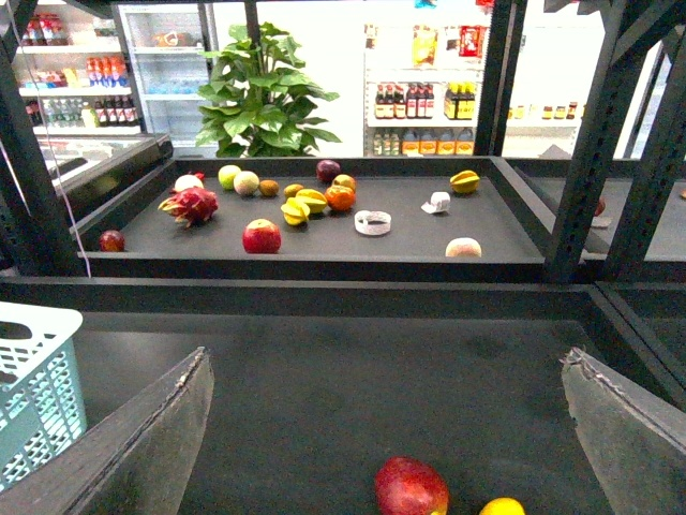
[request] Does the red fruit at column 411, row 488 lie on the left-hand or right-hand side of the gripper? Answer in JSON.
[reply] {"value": "right"}
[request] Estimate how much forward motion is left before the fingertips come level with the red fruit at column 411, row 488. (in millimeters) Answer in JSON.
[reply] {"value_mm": 208}
